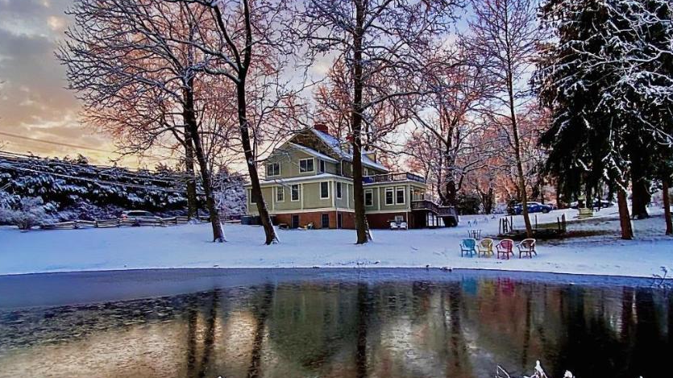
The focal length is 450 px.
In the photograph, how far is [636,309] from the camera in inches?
369

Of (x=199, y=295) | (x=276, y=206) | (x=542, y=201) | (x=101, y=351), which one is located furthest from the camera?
(x=542, y=201)

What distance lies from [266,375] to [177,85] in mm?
19535

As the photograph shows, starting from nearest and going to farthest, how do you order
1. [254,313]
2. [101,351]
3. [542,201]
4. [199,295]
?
1. [101,351]
2. [254,313]
3. [199,295]
4. [542,201]

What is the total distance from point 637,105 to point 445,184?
83.5ft

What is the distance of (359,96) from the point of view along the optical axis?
21591mm

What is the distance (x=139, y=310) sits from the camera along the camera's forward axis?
10379 mm

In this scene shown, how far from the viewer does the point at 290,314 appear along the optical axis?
31.6 ft

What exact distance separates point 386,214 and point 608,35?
24970 millimetres

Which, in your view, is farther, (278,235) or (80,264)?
(278,235)

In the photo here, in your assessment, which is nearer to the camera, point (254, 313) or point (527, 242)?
point (254, 313)

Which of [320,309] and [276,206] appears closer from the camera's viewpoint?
[320,309]

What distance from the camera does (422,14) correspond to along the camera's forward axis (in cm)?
2029

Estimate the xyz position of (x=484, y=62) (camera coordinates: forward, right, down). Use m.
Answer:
(20.36, 6.61, -5.57)

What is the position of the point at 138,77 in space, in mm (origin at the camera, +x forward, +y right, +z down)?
(19533, -8435, -4651)

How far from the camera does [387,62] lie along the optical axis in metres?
20.1

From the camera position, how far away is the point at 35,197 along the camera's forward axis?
3481cm

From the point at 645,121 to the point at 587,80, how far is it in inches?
128

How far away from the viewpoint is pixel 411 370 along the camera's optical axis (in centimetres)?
578

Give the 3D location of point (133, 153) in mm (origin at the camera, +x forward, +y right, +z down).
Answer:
(24258, -10889, -1815)

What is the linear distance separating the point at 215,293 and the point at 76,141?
94.3 ft

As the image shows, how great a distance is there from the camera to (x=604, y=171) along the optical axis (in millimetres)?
19798

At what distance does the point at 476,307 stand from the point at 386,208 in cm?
3216
